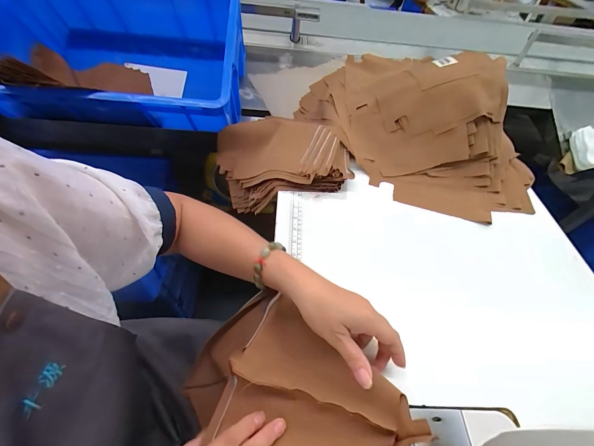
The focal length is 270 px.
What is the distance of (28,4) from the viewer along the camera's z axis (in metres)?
0.62

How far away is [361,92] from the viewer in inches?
27.06

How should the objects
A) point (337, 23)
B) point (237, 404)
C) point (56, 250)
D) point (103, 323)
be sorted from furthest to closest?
point (337, 23) → point (237, 404) → point (103, 323) → point (56, 250)

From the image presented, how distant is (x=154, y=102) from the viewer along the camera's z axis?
0.55 metres

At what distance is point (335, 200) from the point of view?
0.52 meters

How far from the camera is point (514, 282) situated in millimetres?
483

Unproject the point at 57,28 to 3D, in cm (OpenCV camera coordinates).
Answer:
(-61.5, -50.1, 70.3)

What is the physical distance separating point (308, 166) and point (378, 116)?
24.0cm

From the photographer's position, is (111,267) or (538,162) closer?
(111,267)

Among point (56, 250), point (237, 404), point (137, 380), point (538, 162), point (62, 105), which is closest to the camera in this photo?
point (56, 250)

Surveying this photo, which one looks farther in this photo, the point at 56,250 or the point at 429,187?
the point at 429,187

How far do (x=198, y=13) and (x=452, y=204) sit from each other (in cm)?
75.5

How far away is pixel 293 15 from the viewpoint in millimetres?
756

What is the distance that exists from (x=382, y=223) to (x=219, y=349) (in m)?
0.36

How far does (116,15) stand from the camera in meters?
0.70

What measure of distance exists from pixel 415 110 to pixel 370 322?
0.47 metres

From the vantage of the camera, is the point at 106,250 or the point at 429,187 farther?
the point at 429,187

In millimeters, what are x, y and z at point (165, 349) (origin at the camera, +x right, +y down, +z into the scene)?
(-215, 206, 446)

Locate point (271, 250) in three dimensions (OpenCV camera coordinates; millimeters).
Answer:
(-31, 34, 337)

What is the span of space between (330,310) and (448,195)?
386 mm

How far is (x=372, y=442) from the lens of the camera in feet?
0.91

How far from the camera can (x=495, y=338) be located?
0.46 meters

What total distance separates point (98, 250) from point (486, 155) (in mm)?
661
